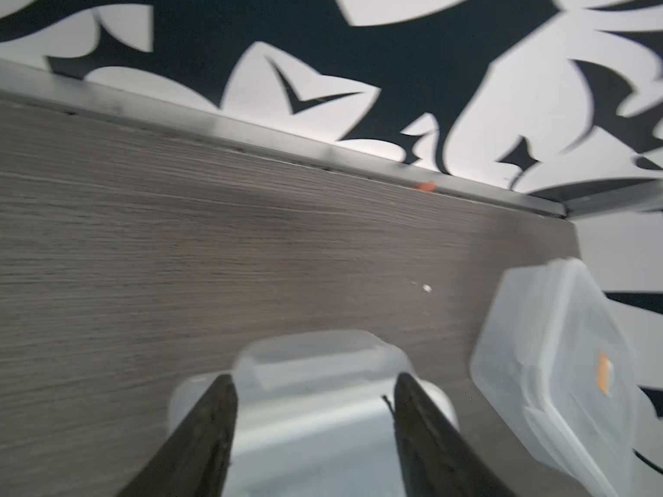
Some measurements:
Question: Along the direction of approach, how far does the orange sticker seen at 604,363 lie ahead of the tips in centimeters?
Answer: ~15.9 cm

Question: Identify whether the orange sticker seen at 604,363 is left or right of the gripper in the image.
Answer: Right

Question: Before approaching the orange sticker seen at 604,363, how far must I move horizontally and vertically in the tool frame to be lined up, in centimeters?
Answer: 32.5 cm to the right, then 18.4 cm down

